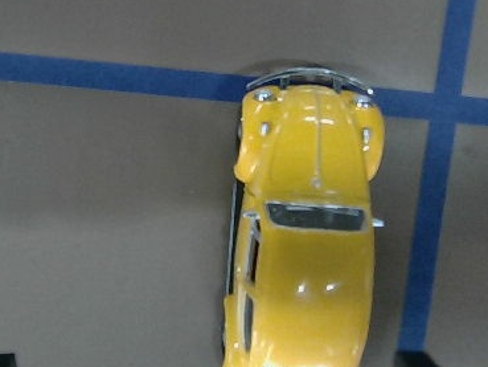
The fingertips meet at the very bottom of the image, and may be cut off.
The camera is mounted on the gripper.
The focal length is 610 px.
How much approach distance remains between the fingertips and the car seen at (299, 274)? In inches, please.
1.2 inches.
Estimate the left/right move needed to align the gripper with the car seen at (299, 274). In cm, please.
3.0 centimeters to the right.
